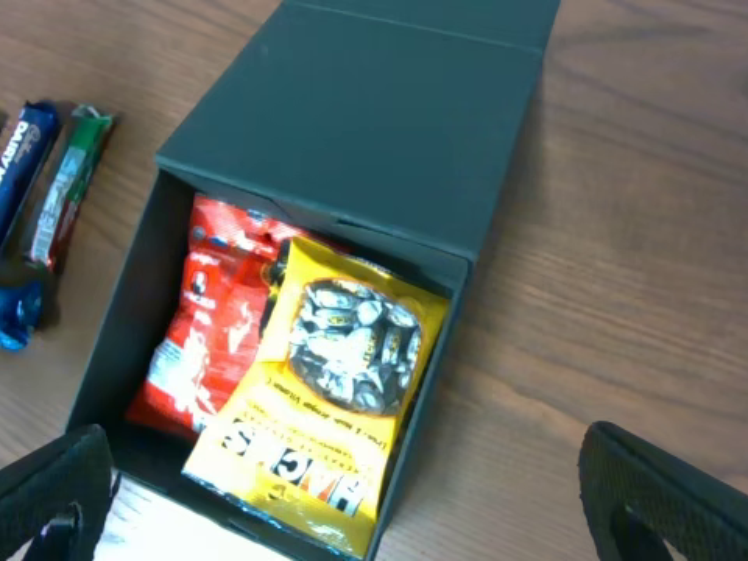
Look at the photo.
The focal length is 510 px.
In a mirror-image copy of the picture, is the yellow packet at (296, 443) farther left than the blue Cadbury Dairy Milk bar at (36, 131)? yes
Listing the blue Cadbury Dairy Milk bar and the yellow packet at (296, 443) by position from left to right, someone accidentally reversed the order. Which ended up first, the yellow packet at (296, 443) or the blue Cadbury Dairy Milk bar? the yellow packet
